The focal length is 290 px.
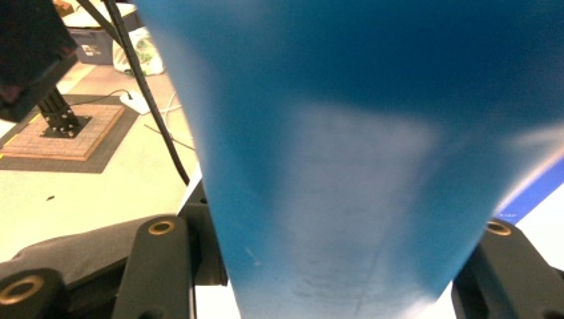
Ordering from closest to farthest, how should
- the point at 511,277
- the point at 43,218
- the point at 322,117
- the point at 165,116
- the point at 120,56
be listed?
the point at 322,117, the point at 511,277, the point at 43,218, the point at 165,116, the point at 120,56

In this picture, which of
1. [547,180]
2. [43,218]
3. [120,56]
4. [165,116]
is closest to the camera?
[547,180]

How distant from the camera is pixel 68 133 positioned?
1516mm

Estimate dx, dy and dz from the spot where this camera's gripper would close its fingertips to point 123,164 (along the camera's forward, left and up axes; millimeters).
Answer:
(1250, 759, -18)

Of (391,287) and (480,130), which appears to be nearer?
(480,130)

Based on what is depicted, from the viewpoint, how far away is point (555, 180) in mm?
264

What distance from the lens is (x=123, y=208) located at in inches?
46.53

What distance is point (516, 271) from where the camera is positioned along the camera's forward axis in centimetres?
6.2

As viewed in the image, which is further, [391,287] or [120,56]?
[120,56]

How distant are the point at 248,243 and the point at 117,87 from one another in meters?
2.169

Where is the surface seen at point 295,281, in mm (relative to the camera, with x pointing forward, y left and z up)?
(67, -3, -28)

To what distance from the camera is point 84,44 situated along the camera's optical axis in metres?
2.067

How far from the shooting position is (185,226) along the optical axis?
7.5 centimetres

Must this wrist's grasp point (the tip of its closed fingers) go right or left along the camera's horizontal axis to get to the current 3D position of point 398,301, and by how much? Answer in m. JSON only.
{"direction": "right", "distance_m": 0.020}

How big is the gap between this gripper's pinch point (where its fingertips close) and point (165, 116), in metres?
1.672

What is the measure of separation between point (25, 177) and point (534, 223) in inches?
68.78

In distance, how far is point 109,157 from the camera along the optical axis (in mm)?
1397

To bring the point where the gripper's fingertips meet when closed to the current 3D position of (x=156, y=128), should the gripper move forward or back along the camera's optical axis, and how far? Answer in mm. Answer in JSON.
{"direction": "forward", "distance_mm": 1447}

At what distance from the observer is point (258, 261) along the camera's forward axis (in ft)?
0.217

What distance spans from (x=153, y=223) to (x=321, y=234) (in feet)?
0.153

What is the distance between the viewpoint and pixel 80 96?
5.905ft

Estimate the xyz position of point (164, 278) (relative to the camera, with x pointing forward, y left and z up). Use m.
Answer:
(0.059, 0.024, -0.025)

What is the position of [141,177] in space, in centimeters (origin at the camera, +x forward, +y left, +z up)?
(130.2, 63.1, -8.4)

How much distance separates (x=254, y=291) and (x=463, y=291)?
5.3 cm

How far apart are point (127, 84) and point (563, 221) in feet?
7.086

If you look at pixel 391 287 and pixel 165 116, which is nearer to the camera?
pixel 391 287

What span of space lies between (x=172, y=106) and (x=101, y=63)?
0.939m
